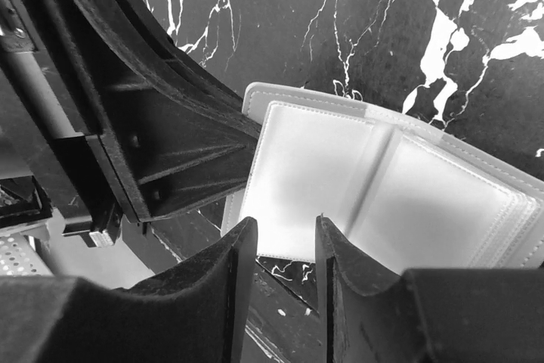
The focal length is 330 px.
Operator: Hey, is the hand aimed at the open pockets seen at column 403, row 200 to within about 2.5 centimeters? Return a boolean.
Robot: False
